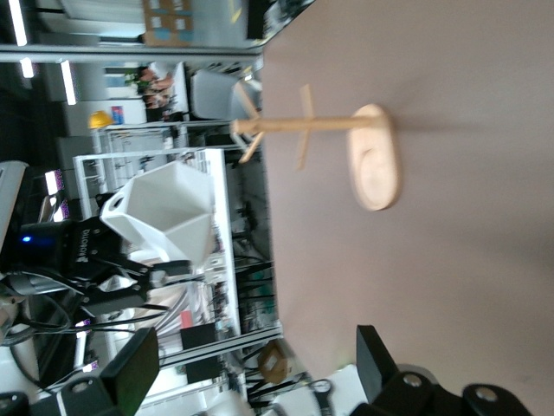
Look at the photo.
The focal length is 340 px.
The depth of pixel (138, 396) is 12.8cm.
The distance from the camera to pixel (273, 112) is 123.1cm.
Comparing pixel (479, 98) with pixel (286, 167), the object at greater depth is pixel (286, 167).
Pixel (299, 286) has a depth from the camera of 123.5cm.
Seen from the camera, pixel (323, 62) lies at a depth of 85.0cm.
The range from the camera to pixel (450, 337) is 58.0cm.
